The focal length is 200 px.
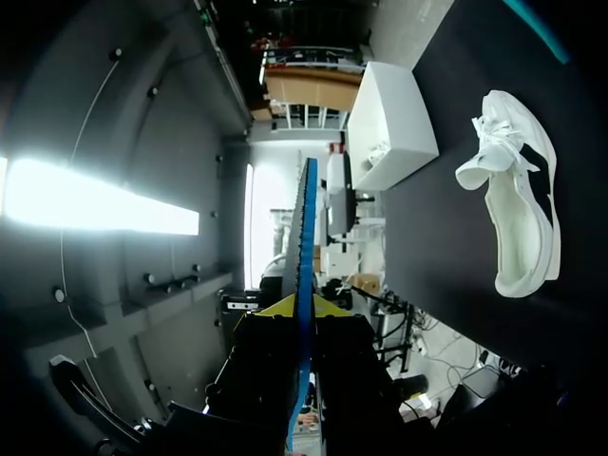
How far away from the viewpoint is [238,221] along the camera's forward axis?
490.3 cm

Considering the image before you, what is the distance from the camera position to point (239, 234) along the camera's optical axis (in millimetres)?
4890

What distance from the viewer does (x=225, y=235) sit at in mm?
4887

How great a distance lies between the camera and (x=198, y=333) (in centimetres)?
340.1

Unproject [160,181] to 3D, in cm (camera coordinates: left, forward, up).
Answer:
(232.6, 256.0, 67.8)

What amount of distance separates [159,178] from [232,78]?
2465 millimetres

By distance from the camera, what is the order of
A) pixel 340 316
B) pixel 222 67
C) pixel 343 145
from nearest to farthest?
1. pixel 340 316
2. pixel 222 67
3. pixel 343 145

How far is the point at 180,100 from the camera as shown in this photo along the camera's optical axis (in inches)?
100.55

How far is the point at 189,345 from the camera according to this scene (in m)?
3.01

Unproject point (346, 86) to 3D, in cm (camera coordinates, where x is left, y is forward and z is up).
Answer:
(-66.6, 269.4, 224.8)

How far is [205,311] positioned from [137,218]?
345.7 centimetres

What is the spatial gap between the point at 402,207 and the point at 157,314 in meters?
2.89

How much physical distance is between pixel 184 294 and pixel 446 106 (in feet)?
11.99

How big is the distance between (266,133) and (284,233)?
4.24m

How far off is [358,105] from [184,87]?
3712mm

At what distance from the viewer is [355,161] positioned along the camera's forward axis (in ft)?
2.46

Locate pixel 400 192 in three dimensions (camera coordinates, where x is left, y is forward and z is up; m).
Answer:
(-0.324, 0.629, 0.109)

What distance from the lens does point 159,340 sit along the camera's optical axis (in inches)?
84.99

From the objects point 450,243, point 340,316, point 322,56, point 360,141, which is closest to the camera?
point 340,316

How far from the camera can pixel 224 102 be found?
357.1 centimetres

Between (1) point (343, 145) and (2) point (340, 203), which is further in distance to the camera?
(1) point (343, 145)

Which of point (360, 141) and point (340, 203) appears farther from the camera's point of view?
point (340, 203)
